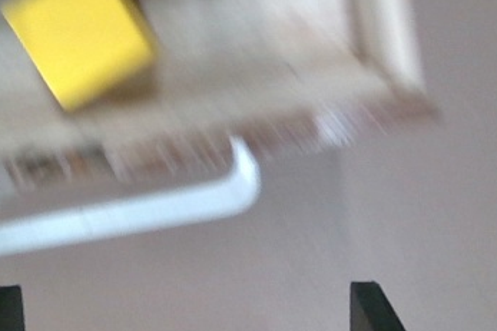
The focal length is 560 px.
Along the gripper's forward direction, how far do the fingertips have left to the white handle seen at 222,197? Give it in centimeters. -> Approx. 24.7 centimeters.
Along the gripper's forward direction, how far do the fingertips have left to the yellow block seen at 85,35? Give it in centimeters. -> Approx. 10.3 centimeters.
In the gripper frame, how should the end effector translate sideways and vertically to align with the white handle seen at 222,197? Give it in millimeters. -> 12 millimeters to the right, 48 millimeters down.
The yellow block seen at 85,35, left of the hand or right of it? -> Left.
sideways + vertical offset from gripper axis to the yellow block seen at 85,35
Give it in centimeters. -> 5.3 centimeters to the left, 7.4 centimeters up.
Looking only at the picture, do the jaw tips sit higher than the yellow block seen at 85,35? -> No.
